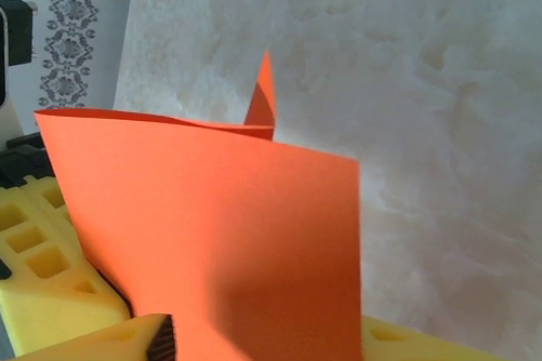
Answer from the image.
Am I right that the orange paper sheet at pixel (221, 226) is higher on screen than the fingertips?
Yes.
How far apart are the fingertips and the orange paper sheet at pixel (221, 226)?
Estimated at 2.9 centimeters.
